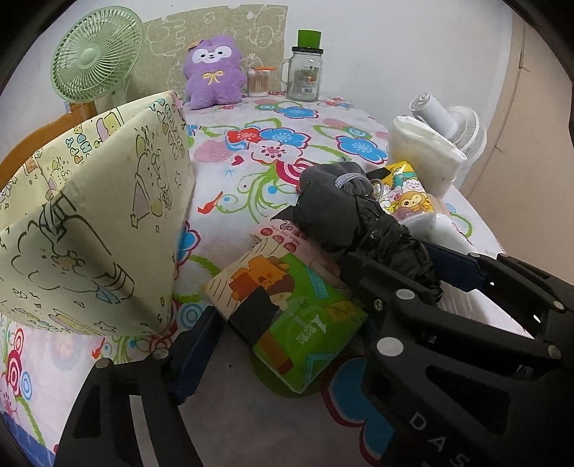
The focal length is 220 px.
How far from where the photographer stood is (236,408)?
0.090m

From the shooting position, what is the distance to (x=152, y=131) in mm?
91

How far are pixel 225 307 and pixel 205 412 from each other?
0.060 m

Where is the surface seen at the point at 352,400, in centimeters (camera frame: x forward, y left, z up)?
(9.5, -3.3, -7.9)

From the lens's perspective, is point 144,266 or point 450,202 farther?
point 450,202

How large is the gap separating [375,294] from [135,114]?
0.212 meters

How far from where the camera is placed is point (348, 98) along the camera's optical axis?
1.857ft

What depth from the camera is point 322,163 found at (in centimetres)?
23.6

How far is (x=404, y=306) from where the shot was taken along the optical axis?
0.061m

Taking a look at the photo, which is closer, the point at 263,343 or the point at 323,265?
the point at 263,343

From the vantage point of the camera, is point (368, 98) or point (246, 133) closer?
point (246, 133)

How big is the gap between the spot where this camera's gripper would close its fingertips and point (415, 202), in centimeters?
11.7

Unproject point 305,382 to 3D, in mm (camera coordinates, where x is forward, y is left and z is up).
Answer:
(86, -7, -59)

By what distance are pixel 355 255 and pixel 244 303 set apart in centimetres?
5.8

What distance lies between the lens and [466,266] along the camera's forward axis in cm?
9.1

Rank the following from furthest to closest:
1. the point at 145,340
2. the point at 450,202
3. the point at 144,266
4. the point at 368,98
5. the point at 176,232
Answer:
the point at 368,98 → the point at 450,202 → the point at 176,232 → the point at 145,340 → the point at 144,266

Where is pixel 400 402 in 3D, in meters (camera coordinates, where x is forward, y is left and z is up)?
(0.035, -0.025, -0.033)

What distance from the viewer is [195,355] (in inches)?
3.01

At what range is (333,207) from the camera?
0.131 metres

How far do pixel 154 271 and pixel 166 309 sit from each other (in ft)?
0.079

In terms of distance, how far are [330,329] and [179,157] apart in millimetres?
156

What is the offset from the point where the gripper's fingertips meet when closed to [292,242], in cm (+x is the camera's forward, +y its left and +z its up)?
(0.7, -0.3, 4.0)

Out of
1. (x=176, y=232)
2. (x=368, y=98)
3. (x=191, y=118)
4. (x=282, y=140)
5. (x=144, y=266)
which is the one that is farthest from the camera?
(x=368, y=98)

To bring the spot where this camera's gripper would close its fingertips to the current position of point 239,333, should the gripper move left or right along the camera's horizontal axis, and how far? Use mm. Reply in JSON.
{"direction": "left", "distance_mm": 24}

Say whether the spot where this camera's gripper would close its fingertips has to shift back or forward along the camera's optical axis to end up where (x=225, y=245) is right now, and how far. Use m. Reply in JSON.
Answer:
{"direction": "forward", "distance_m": 0.024}

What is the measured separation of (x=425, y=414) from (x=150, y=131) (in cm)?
15.2

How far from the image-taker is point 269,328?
94 millimetres
